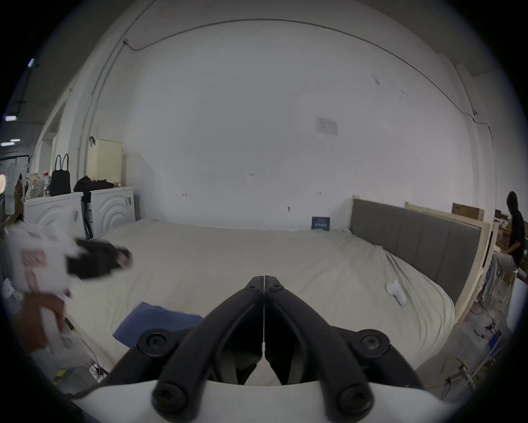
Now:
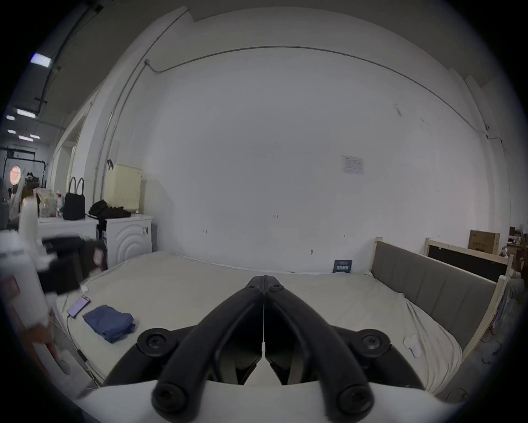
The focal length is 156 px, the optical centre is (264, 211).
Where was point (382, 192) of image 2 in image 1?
[358, 153]
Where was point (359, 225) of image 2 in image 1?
[335, 184]
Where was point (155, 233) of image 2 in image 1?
[138, 204]
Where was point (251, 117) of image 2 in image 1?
[228, 84]
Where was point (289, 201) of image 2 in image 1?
[265, 160]
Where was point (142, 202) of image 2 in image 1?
[123, 175]
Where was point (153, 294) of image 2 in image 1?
[134, 251]
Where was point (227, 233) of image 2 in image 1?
[205, 194]
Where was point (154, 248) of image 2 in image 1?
[138, 217]
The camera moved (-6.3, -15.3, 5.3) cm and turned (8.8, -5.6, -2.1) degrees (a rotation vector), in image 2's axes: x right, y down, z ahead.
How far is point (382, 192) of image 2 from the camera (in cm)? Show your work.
Match in image 1: (358, 153)
Lens distortion: too large to triangulate
Depth ≈ 120.7 cm
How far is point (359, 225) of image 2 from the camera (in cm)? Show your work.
Match in image 1: (335, 184)
Lens distortion: too large to triangulate
Depth ≈ 123.7 cm
